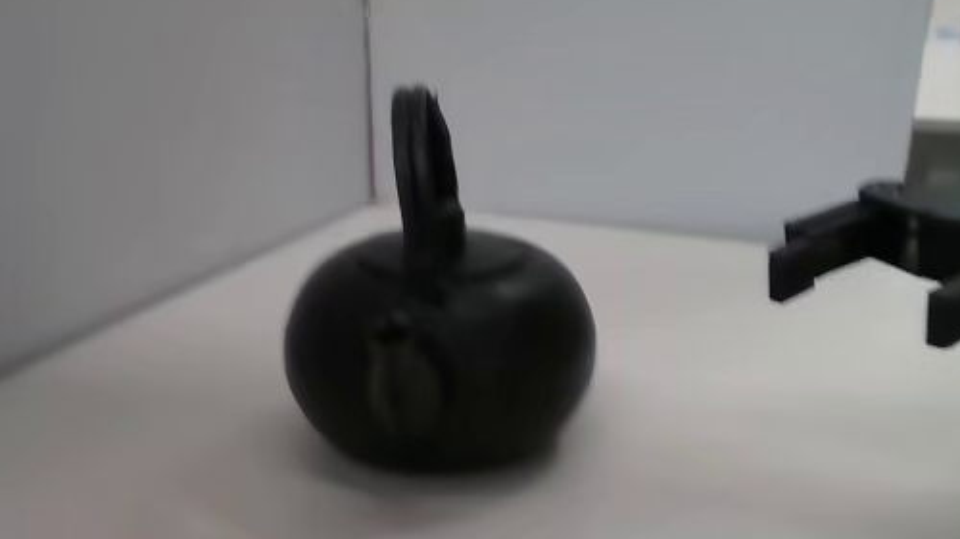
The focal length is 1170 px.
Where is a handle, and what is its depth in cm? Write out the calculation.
Location: (432, 215)
Opposite edges: (418, 86), (438, 273)
Apparent size = √((438 − 418)² + (273 − 86)²) = 188 px
Actual size ≈ 7.8 cm
Distance = focal length × actual size / apparent size = 1170 × 7.8 / 188 = 48.5 cm
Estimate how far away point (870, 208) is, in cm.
38.4
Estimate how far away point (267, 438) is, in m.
0.52
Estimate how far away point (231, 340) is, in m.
0.63
